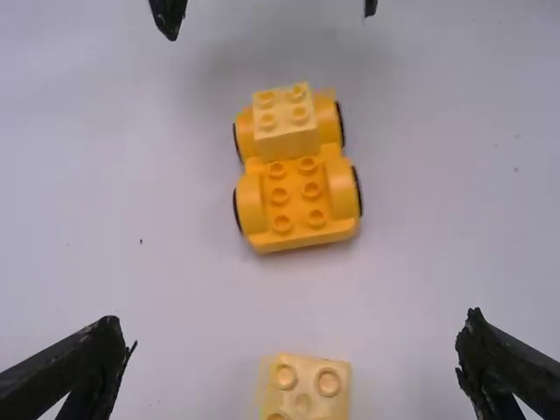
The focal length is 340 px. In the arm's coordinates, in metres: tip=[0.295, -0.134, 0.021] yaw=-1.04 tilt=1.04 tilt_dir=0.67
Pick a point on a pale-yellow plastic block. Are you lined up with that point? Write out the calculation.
Pale-yellow plastic block: at (307, 386)
Spot straight below the gripper: (312, 360)
Offset right in the picture ≈ -0.002 m
Offset up in the picture ≈ -0.008 m
Picture right, in the arm's axes = (cos(yaw), sin(yaw)) = (cos(-1.04), sin(-1.04)) = (0.506, -0.862)
Picture up, in the arm's axes = (-sin(yaw), cos(yaw)) = (0.862, 0.506)
Move = offset right * picture right + offset up * picture up = -0.002 * (0.506, -0.862) + (-0.008) * (0.862, 0.506) = (-0.008, -0.002) m
Goal = tip + move = (0.295, -0.134) + (-0.008, -0.002) = (0.287, -0.136) m
Length of the move = sqrt((-0.008)^2 + (-0.002)^2) = 0.008 m
Lined up (within 0.02 m)? 0.008 < 0.02, so yes
